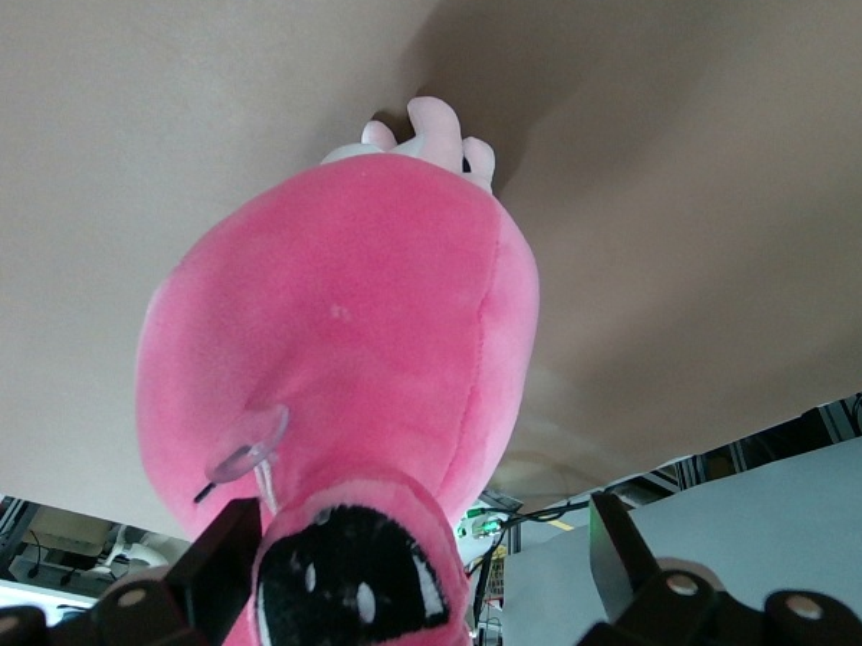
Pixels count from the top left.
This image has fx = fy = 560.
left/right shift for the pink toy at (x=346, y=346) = 2.6cm to the left.
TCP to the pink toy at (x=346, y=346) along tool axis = 1.5cm.
